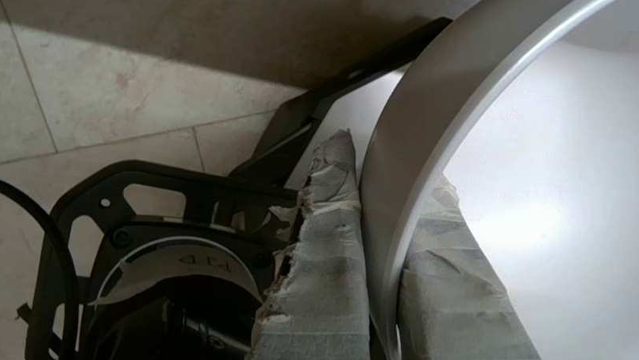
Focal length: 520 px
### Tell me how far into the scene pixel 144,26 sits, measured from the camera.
66.3 cm

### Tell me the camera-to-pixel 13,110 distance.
66.8 cm

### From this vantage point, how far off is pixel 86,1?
63.9 cm

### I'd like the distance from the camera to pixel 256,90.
72.2 cm

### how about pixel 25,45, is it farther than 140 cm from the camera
no

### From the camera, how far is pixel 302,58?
71.9 cm

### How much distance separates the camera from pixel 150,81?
68.9 cm

